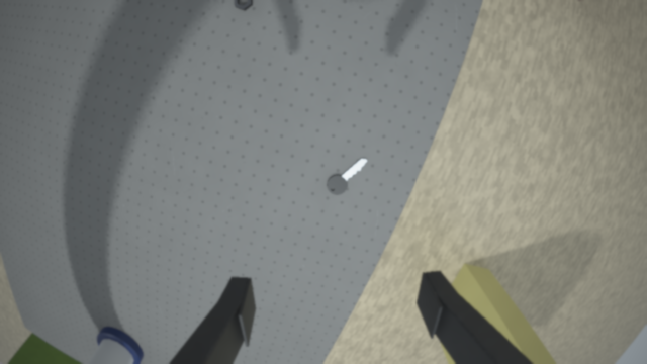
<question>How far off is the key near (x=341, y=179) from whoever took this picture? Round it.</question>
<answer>Around 12 in.</answer>
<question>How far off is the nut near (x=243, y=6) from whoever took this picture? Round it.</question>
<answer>Around 10 in.</answer>
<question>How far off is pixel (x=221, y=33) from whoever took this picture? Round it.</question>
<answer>Around 10 in.</answer>
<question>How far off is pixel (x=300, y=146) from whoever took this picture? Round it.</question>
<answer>Around 12 in.</answer>
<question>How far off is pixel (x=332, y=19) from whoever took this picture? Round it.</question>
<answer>Around 10 in.</answer>
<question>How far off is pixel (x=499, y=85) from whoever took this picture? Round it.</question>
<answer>Around 46 in.</answer>
